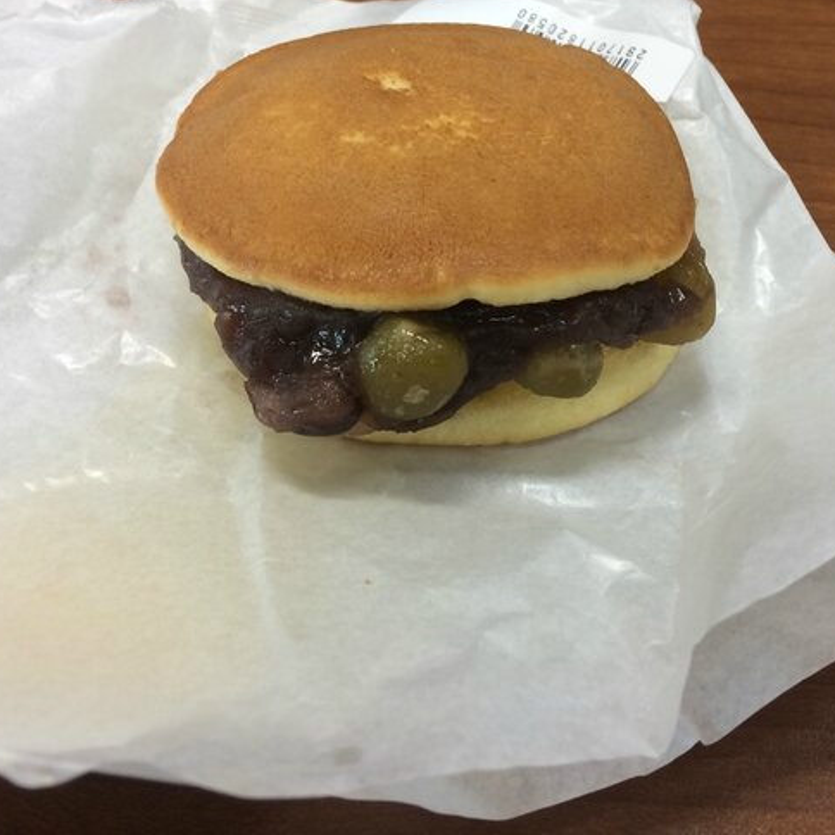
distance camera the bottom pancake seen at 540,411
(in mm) The bottom pancake seen at 540,411 sits about 278 mm away.
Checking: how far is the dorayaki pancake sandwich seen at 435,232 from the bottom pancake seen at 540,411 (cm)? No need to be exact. Approximately 4 cm.
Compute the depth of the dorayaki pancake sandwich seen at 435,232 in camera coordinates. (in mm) I'd say 259 mm.
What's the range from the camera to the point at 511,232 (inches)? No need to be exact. About 10 in.
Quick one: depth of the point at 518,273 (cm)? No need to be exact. I'd estimate 26 cm.
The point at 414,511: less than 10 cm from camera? No
